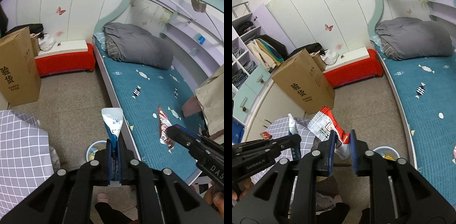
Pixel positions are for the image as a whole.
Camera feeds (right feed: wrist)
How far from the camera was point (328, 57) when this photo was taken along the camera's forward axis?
1332mm

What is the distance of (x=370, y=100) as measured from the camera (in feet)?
4.255

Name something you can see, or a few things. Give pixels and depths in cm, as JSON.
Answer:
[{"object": "packet", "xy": [322, 125], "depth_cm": 13.0}, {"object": "bin", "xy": [385, 148], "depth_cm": 69.8}]

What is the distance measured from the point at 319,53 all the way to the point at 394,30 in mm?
1023

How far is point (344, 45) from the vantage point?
1.376 metres

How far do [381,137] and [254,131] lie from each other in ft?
4.151

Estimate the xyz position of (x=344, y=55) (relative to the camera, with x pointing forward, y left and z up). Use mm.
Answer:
(1427, -3, 835)

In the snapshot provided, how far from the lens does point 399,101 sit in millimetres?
692

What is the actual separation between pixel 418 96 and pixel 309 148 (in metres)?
0.732

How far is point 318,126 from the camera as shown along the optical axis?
12.9 cm

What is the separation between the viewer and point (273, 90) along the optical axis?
105.3cm

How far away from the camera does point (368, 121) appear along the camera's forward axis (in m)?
1.157

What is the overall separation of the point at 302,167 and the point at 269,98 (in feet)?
4.110

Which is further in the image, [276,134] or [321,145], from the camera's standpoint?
[276,134]

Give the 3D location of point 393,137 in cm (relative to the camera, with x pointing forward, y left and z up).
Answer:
(93.6, -47.9, -25.7)

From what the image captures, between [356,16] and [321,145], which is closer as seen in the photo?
[321,145]

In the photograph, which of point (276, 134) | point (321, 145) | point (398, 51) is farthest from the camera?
point (398, 51)

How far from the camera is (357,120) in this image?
4.009 ft
